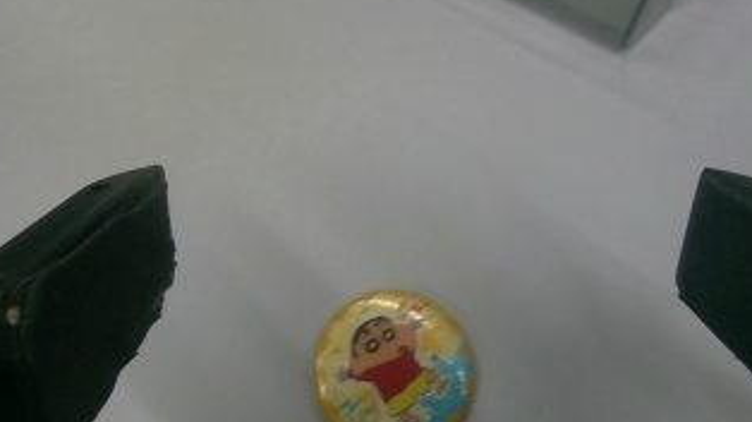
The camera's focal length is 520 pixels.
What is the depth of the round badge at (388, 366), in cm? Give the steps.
Actual size ≈ 4.4 cm
Endpoints: (314, 366), (472, 366)
Apparent size = 472 - 314 = 158 px
Distance = focal length · actual size / apparent size = 520 · 4.4 / 158 = 14.5 cm
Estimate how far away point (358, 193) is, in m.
0.185
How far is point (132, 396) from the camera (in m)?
0.145
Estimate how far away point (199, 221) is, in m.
0.179
